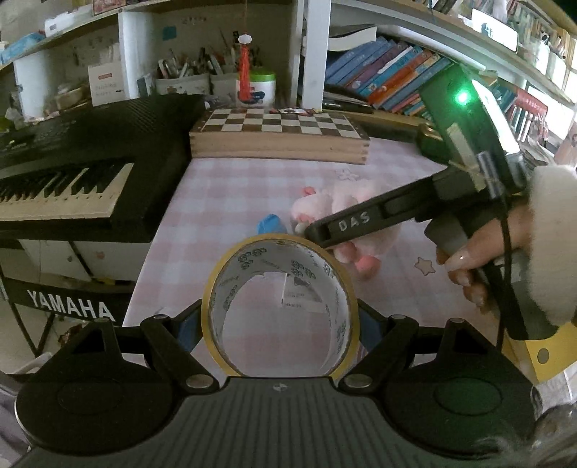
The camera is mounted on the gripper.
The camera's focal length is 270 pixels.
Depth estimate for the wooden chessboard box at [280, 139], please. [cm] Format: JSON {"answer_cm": 39.3}
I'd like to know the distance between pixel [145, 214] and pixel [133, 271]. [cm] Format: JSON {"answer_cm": 75.9}
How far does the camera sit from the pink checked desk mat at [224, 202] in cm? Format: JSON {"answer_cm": 32.8}
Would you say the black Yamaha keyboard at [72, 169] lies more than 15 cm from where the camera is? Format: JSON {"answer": true}
